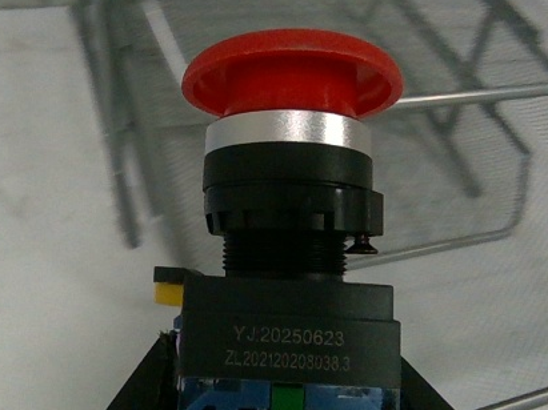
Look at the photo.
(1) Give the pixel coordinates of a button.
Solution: (287, 218)
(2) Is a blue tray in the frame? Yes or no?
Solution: No
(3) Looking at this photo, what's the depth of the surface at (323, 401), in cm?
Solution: Roughly 7.1 cm
